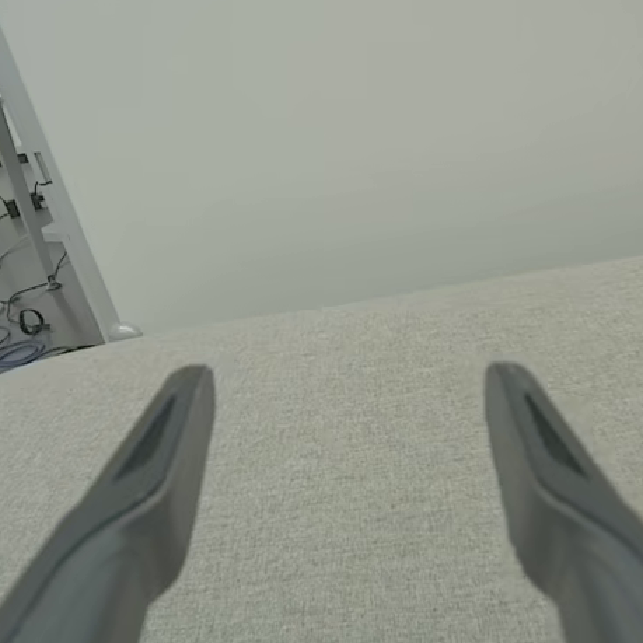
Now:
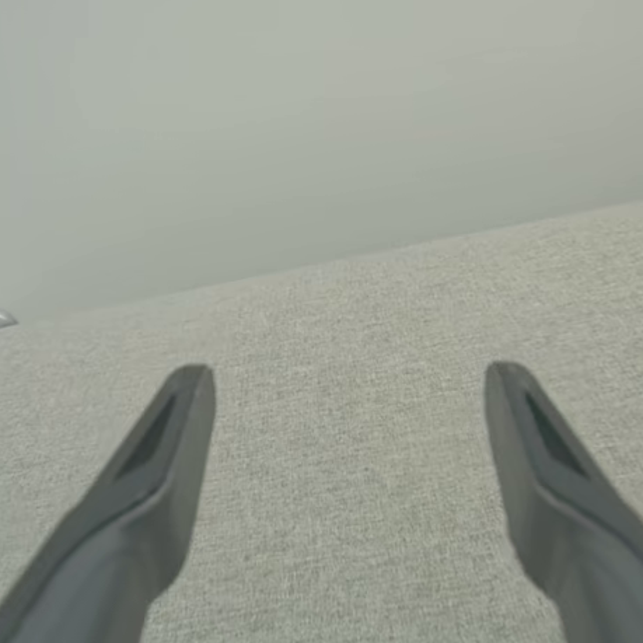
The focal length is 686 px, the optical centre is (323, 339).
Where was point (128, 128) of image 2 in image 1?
[256, 168]
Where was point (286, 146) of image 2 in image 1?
[394, 187]
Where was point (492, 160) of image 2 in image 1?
[583, 204]
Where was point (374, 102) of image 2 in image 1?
[477, 151]
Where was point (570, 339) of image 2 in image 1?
out of view
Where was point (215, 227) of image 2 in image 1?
[325, 257]
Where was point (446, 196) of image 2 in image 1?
[538, 236]
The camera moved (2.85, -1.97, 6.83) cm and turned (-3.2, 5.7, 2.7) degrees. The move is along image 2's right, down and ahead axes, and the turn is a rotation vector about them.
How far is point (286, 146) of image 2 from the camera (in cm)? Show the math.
Match in image 1: (394, 187)
Lens distortion: small
With the camera's turn undone = (394, 187) rotated by (3.2, -5.7, -2.7) degrees = (318, 145)
Shift in x = 318 - 286 = 32 px
Pixels from centre = 318 - 323 = -5 px
Depth = (focal length * move right - pixels from centre * move ahead) / shift = (686 * 2.85 - (-5) * 6.83) / 32 = (1955.1 - (-34.15)) / 32 = 1989.25 / 32 = 62.2 cm
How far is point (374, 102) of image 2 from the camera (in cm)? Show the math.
Match in image 1: (477, 151)
Lens distortion: small
With the camera's turn undone = (477, 151) rotated by (3.2, -5.7, -2.7) degrees = (399, 107)
Shift in x = 399 - 374 = 25 px
Pixels from centre = 399 - 323 = 76 px
Depth = (focal length * move right - pixels from centre * move ahead) / shift = (686 * 2.85 - 76 * 6.83) / 25 = (1955.1 - 519.08) / 25 = 1436.02 / 25 = 57.4 cm
